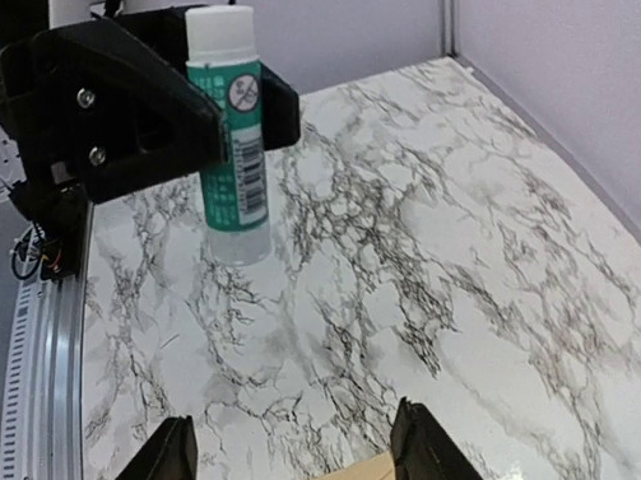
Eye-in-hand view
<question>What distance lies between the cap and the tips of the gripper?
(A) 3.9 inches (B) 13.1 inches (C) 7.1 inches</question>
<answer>(A)</answer>
